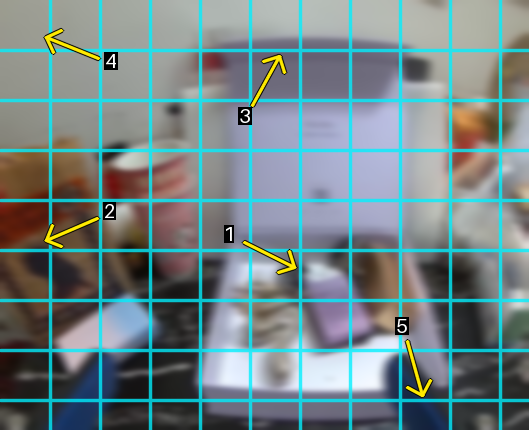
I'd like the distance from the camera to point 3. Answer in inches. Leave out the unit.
14.8
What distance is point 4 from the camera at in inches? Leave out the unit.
17.1
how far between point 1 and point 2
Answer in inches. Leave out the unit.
11.2
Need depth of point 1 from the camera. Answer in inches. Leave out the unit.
14.5
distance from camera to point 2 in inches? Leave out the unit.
11.5
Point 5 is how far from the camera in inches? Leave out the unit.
3.0
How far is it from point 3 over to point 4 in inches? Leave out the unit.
17.5
